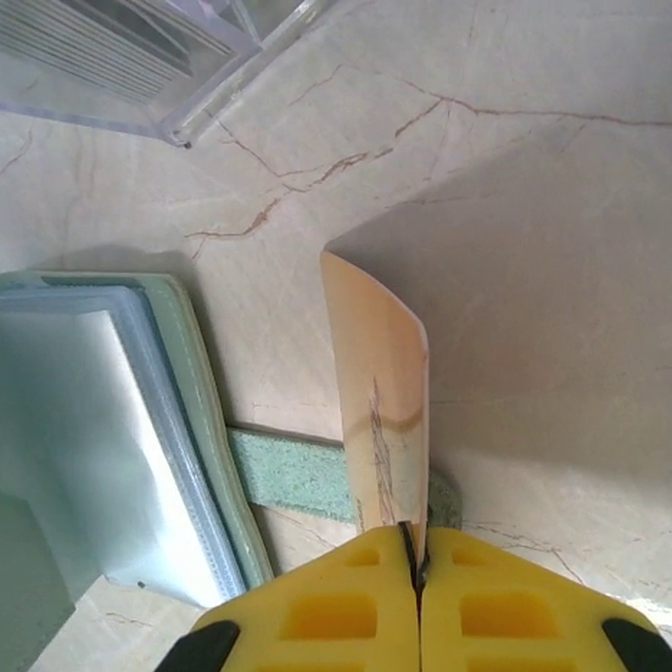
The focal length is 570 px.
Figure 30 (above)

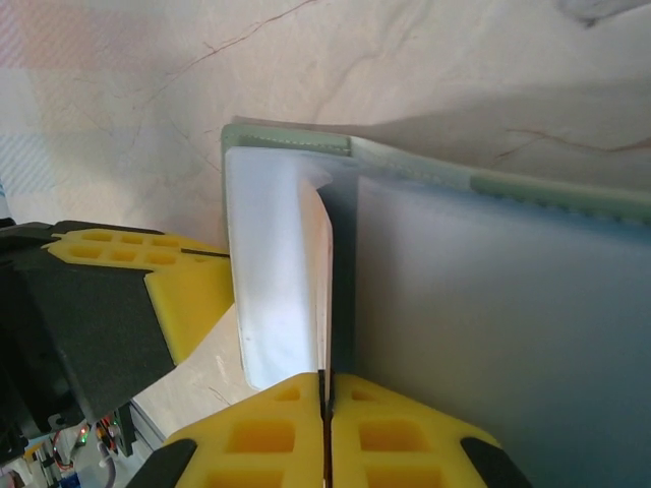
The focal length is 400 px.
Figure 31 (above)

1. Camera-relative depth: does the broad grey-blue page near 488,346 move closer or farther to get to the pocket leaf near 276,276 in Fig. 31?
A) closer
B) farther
B
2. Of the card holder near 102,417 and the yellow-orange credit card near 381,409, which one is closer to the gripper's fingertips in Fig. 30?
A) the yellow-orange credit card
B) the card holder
A
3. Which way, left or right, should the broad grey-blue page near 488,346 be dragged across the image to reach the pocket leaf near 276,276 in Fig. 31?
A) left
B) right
A
